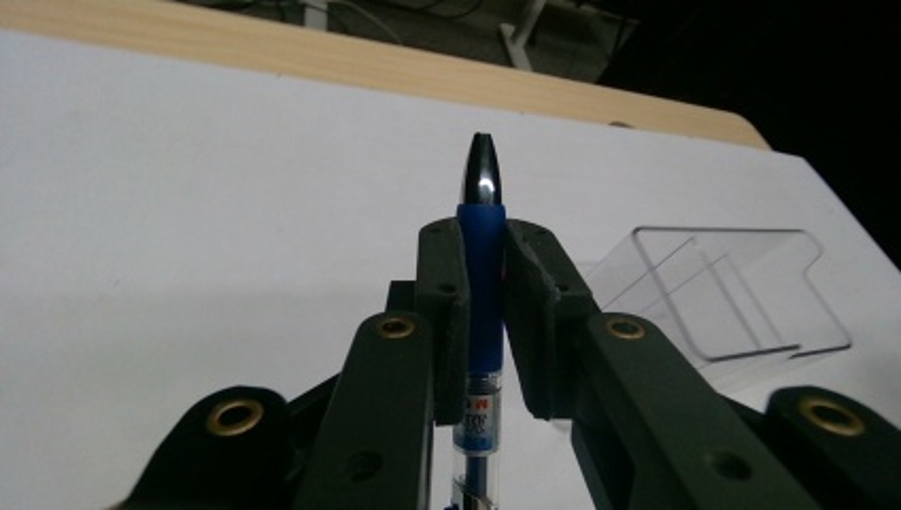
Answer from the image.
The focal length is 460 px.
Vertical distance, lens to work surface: 222 mm
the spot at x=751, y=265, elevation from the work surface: 79 mm
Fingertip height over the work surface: 139 mm
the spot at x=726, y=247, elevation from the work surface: 91 mm
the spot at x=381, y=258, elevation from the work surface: 0 mm
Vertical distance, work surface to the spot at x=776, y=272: 82 mm
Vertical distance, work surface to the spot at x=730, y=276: 71 mm
